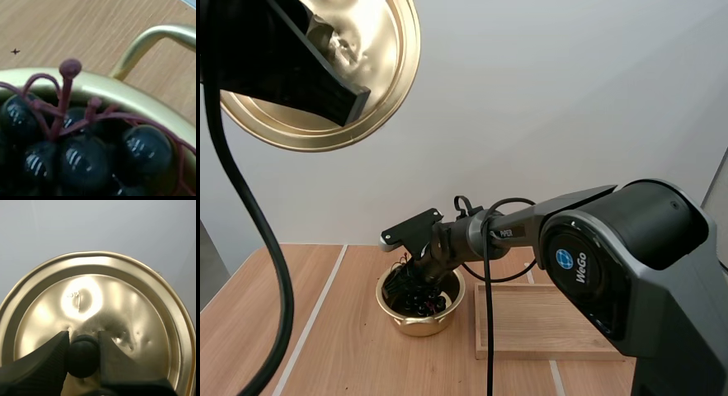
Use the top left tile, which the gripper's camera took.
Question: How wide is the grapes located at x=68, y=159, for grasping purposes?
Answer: For the grapes located at x=68, y=159, the width is 1.7 cm.

